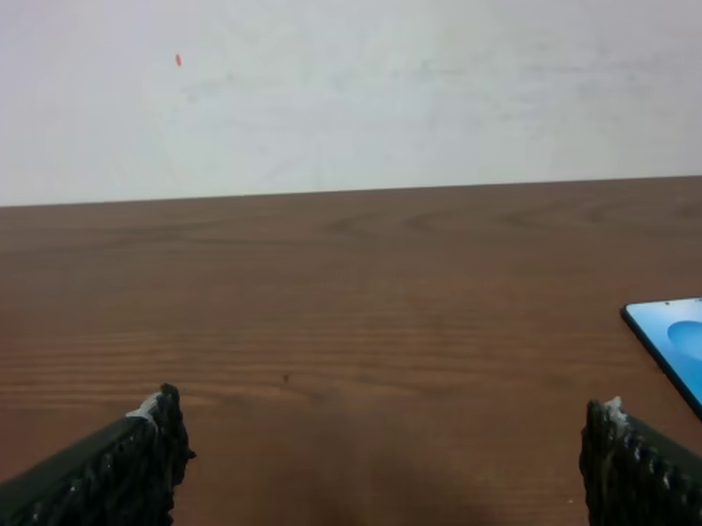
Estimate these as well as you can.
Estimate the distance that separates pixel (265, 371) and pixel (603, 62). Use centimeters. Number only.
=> 50.4
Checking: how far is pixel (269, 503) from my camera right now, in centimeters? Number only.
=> 26.0
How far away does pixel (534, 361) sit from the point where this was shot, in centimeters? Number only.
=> 33.2
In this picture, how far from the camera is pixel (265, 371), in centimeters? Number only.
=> 34.7
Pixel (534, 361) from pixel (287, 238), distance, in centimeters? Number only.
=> 28.9
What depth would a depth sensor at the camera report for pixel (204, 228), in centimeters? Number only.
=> 55.2
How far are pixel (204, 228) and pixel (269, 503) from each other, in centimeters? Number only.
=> 35.9
